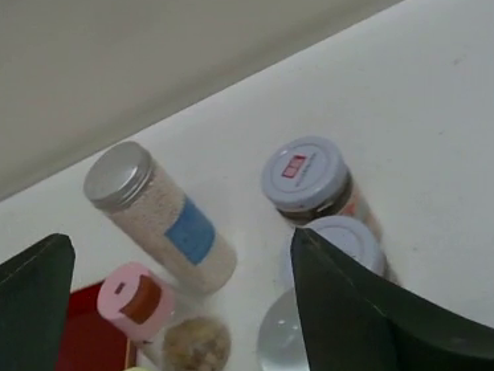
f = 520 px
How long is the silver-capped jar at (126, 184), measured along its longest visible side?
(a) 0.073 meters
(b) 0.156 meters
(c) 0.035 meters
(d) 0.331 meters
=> b
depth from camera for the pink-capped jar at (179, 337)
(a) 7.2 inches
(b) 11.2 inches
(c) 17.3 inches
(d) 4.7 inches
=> c
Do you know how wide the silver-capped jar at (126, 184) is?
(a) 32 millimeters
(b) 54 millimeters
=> b
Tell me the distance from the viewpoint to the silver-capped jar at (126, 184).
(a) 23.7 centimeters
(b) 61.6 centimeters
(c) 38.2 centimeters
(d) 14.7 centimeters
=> c
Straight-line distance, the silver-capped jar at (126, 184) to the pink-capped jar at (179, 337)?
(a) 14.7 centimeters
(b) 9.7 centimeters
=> a
